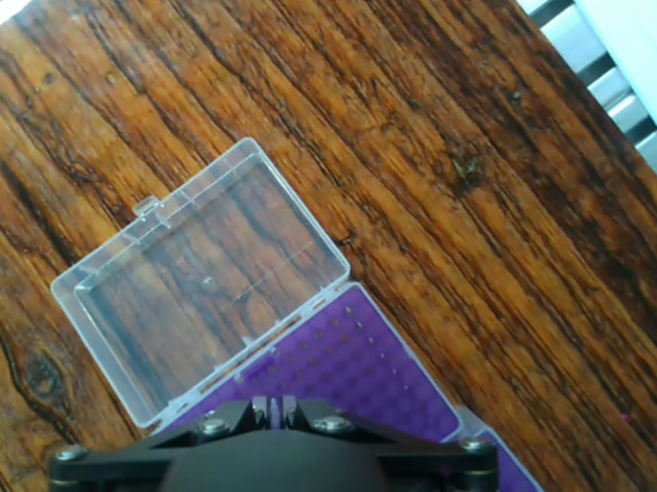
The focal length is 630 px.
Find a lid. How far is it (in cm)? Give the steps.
Location: (180, 296)
Edge pixels: (95, 358), (300, 200)
Size in pixels = sqrt((300 - 95)**2 + (358 - 200)**2) = 259 px
Actual size ~ 13.2 cm
Depth = focal length * actual size / size in pixels = 630 * 13.2 / 259 = 32.1 cm
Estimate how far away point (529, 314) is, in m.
0.33
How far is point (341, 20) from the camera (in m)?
0.34
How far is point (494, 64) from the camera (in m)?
0.33
